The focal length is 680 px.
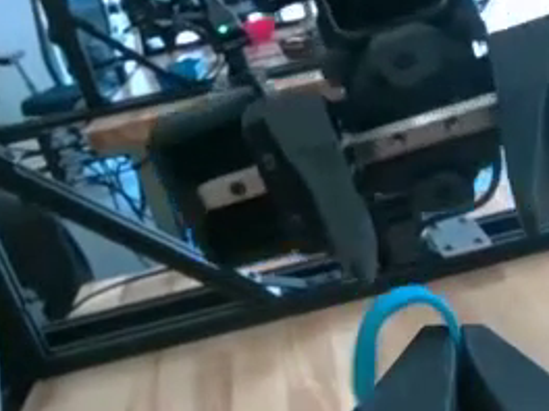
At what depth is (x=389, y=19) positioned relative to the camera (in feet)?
0.769

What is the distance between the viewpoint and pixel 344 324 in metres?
0.611

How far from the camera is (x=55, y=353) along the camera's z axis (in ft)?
2.175

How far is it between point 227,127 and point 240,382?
37.4 centimetres

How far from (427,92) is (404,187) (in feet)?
0.122

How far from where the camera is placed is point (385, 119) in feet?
0.771

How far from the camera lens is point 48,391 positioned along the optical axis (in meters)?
0.641

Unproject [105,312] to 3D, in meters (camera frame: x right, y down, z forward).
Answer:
(-0.164, 0.107, 0.707)

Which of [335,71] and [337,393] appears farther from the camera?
[337,393]

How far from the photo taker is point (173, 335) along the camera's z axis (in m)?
0.652

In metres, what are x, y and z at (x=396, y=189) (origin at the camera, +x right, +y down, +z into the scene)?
(0.045, -0.006, 0.248)

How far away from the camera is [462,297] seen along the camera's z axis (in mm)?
596

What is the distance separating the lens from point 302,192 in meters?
0.212

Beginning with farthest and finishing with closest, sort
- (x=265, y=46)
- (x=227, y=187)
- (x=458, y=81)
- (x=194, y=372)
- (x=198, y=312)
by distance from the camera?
(x=265, y=46) > (x=198, y=312) > (x=194, y=372) > (x=227, y=187) > (x=458, y=81)

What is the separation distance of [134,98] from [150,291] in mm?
1104

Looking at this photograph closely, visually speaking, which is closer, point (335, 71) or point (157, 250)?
point (335, 71)

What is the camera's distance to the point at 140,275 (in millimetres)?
801

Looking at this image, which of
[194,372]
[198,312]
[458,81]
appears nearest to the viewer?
[458,81]

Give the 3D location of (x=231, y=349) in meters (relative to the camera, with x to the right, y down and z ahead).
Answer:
(-0.037, 0.131, 0.624)

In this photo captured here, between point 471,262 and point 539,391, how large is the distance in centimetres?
58.4

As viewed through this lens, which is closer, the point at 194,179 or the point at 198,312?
the point at 194,179

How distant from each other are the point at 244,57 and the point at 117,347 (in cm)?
126.2

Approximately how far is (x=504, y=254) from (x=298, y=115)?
0.477 m
